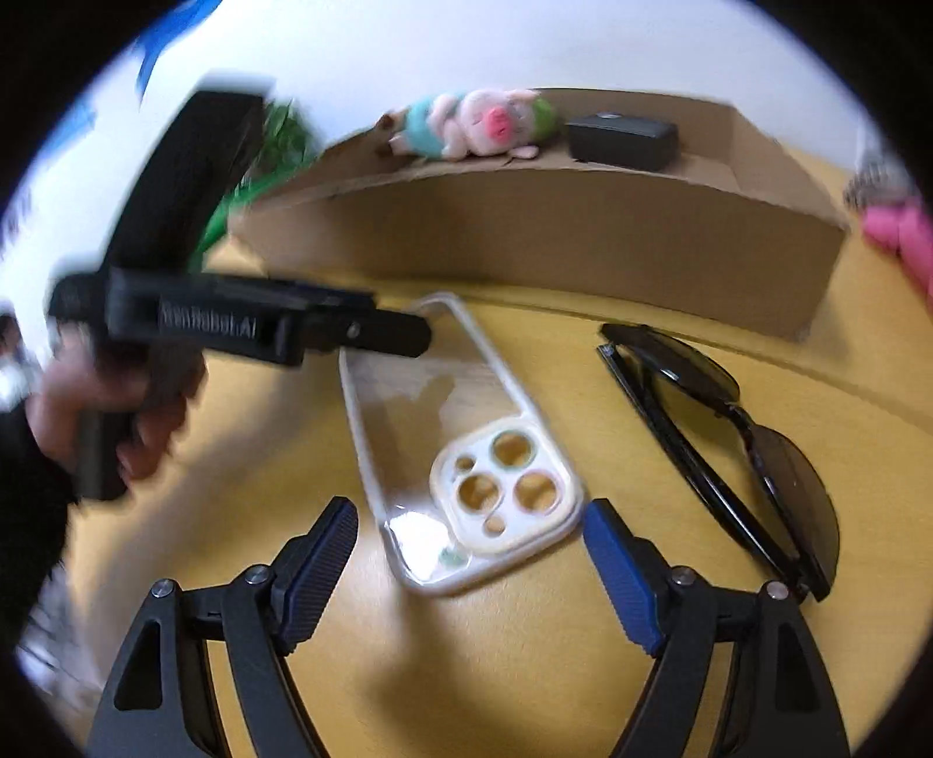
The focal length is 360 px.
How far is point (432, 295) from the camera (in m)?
0.209
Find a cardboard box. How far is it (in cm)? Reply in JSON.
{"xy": [733, 235], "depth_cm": 10.3}
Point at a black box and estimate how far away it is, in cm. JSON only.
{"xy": [600, 137], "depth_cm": 26.3}
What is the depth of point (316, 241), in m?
0.221
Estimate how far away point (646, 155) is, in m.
0.247
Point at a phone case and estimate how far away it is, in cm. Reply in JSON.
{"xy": [471, 485], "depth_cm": 13.2}
